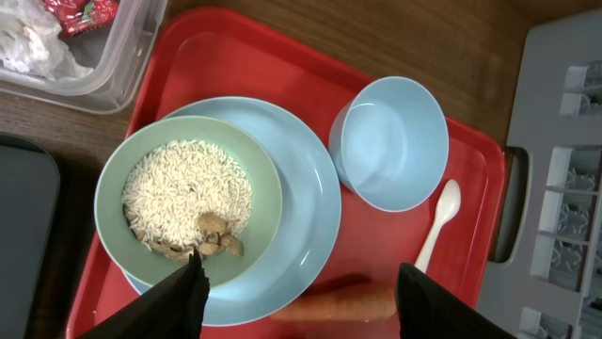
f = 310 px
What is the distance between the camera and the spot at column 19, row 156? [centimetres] 20.4 centimetres, roughly.
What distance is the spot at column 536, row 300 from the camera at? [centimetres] That's 33.6 centimetres.
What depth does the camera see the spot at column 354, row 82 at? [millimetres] It's roughly 293 millimetres from the lens.
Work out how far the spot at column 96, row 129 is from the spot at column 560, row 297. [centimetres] Close to 46.6 centimetres.
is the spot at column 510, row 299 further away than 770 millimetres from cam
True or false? false
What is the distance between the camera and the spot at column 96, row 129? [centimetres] I'd say 22.3 centimetres.
